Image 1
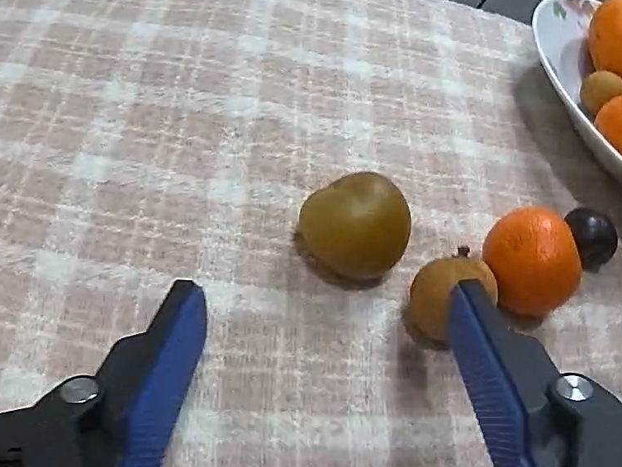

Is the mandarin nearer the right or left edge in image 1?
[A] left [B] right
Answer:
[B]
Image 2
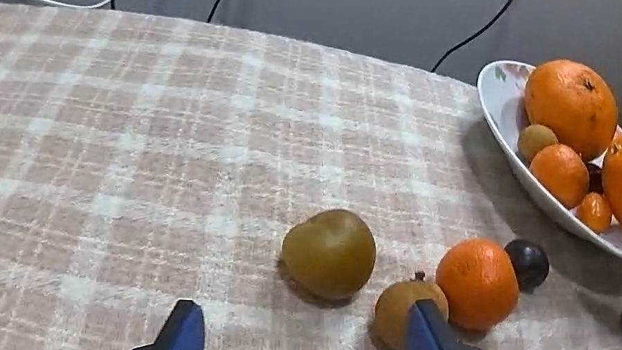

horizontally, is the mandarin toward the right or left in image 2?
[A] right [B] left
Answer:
[A]
